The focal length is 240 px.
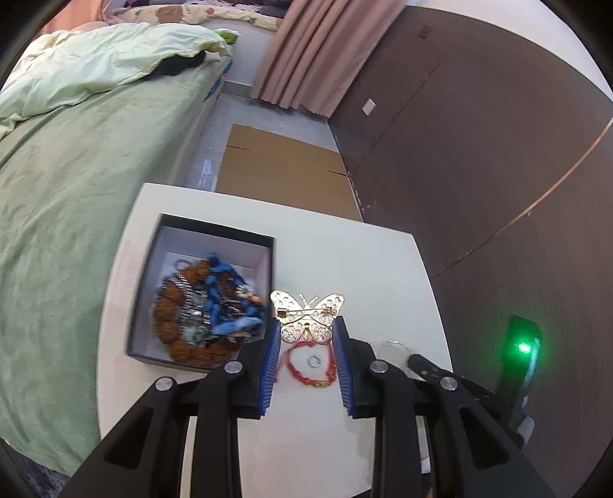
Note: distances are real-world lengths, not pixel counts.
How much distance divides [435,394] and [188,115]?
2.064ft

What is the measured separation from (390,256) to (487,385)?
547 mm

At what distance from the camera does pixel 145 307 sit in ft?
0.488

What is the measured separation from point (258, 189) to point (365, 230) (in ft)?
2.292

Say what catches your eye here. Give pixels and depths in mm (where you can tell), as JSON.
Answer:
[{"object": "black jewelry box", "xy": [199, 290], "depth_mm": 180}, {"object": "green cover", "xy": [77, 153]}, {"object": "small silver ring", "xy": [314, 361]}, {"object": "gold butterfly brooch", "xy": [307, 316], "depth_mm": 127}, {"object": "white table", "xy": [337, 261], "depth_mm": 304}]

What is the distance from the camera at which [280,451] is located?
16.3 cm

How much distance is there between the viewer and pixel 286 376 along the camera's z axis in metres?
0.206

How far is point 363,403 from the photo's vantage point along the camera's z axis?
66mm

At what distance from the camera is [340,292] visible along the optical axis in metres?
0.280

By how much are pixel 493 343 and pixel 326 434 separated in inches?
23.16

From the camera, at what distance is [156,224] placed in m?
0.160

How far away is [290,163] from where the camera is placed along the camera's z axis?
3.647ft

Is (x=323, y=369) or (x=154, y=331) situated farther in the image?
(x=323, y=369)

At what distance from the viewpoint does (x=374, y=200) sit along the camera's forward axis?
3.449ft

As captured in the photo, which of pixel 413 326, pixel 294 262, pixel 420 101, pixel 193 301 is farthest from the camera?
pixel 420 101

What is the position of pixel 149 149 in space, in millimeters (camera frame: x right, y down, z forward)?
(-244, -176, 275)

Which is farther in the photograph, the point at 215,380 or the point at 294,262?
the point at 294,262

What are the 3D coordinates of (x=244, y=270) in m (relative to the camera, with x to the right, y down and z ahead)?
(-0.064, 0.008, 0.239)
